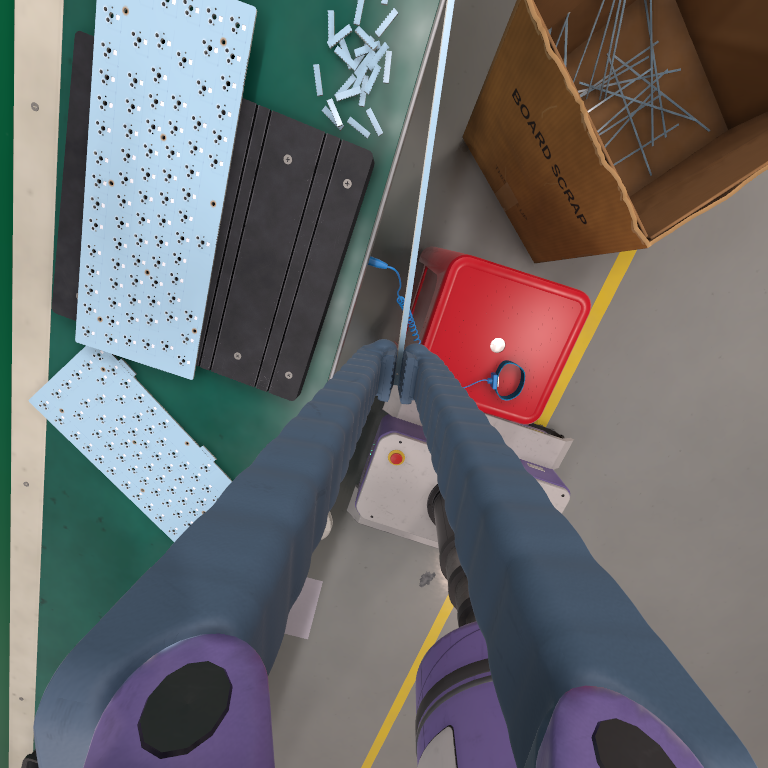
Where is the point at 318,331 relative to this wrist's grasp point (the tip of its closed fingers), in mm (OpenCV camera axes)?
(-78, -41, 47)

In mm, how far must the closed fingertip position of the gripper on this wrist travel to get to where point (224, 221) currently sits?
211

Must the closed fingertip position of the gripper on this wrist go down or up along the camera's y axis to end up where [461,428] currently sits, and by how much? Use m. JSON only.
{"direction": "down", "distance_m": 0.031}

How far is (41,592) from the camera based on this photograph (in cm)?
49.0

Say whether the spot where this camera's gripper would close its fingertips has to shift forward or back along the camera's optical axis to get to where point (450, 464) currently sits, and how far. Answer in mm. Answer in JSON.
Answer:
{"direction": "back", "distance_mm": 161}

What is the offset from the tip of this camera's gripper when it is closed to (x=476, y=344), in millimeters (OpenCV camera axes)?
(160, -61, 343)

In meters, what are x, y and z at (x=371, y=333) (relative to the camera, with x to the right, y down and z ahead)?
(-0.040, -0.162, 1.112)

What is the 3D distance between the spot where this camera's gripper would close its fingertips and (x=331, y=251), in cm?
12.8

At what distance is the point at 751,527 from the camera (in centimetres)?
123.0

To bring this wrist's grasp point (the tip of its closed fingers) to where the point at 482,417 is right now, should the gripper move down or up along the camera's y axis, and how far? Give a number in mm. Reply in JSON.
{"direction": "down", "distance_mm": 28}

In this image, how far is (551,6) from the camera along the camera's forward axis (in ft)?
1.793

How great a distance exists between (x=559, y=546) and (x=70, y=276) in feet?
1.509

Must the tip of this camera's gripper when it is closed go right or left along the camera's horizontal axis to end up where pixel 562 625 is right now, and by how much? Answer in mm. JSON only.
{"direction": "right", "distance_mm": 20}

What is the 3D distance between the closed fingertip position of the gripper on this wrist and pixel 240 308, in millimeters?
170

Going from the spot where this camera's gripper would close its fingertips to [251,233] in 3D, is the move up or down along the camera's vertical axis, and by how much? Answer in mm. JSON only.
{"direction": "up", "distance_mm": 127}

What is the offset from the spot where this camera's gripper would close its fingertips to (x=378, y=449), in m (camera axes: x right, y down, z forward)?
(-0.027, 0.193, 0.661)

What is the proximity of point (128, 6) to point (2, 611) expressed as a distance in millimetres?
773

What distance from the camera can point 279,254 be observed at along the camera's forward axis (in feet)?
1.068

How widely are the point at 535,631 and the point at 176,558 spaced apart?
0.224 ft

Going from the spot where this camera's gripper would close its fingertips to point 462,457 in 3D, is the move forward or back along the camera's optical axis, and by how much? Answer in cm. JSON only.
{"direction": "back", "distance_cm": 17.7}
